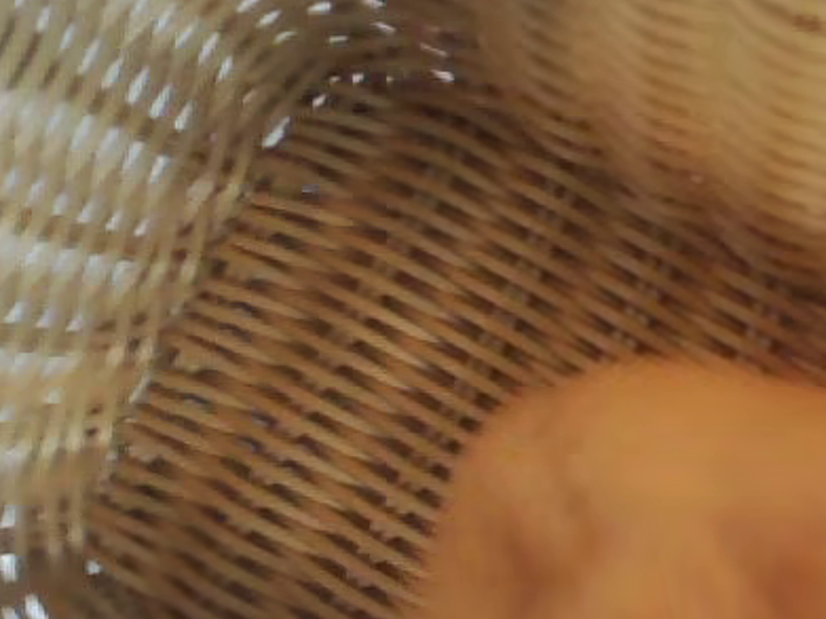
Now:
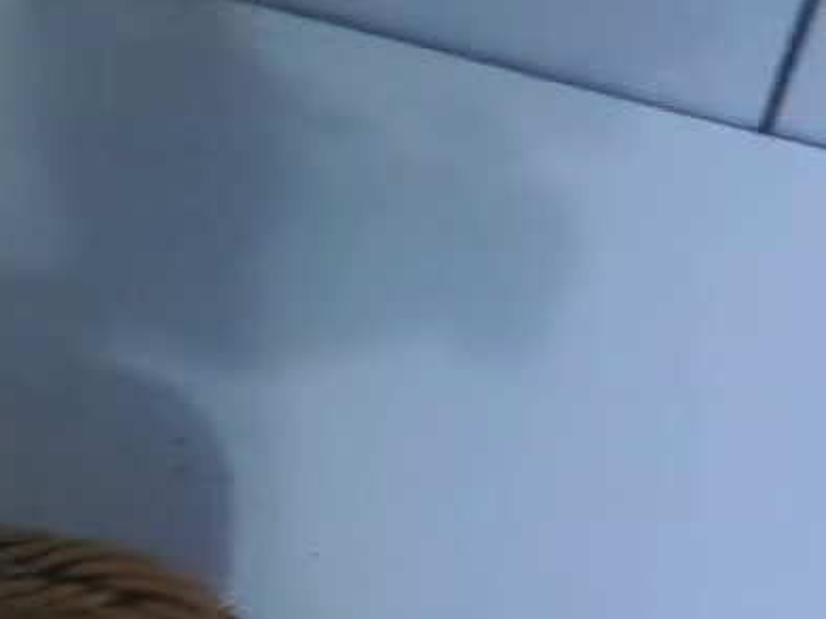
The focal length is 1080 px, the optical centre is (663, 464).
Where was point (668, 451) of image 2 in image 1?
out of view
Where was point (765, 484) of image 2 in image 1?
out of view
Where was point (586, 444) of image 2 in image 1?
out of view
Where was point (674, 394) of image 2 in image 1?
out of view
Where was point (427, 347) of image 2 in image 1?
out of view
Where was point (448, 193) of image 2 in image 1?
out of view
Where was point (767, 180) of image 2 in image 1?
out of view
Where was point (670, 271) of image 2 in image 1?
out of view
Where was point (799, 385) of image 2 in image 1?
out of view
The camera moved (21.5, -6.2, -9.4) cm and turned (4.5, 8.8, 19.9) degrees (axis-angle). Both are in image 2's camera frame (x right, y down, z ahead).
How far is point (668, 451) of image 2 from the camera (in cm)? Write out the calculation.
Match in image 1: out of view, so can't triangulate
Depth by eye ≈ 32.0 cm
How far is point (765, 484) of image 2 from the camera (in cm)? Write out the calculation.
Match in image 1: out of view, so can't triangulate
Depth by eye ≈ 32.0 cm
